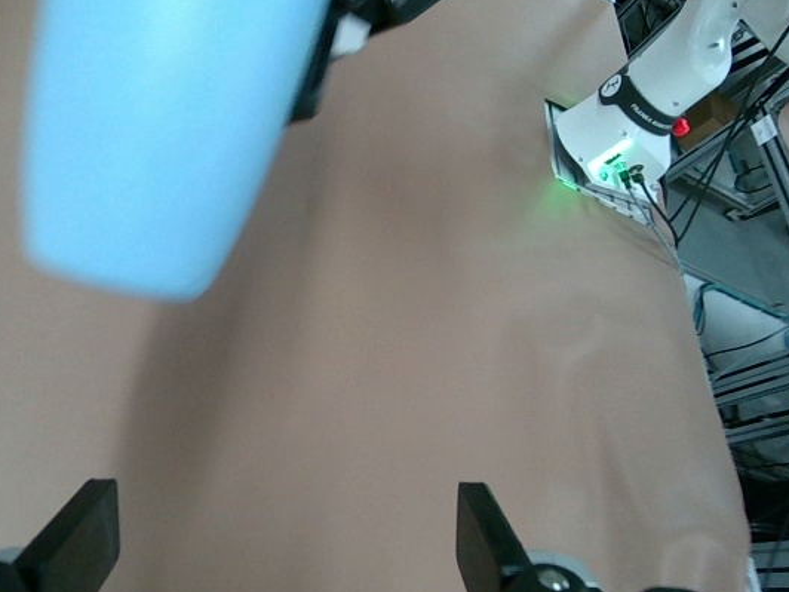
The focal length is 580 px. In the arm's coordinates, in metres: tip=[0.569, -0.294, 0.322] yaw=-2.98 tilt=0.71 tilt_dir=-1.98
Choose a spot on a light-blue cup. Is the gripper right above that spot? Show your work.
Light-blue cup: pixel (181, 20)
Going straight down, the gripper lands at: (132, 552)
Error right in the image ≈ -0.049 m (measured in the arm's xy plane; from this camera angle, the point appears right of the landing spot)
Error up in the image ≈ 0.172 m
Image right, in the arm's axes = (cos(yaw), sin(yaw)) = (cos(-2.98), sin(-2.98)) = (-0.987, -0.161)
Image up, in the arm's axes = (-sin(yaw), cos(yaw)) = (0.161, -0.987)
Move = error right × image right + error up × image up = -0.049 × (-0.987, -0.161) + 0.172 × (0.161, -0.987) = (0.076, -0.162) m
Goal = tip + move = (0.569, -0.294) + (0.076, -0.162) = (0.645, -0.456) m
Length of the move = √(0.076² + (-0.162)²) = 0.179 m
Lined up (within 0.02 m)? 0.179 ≥ 0.02, so no
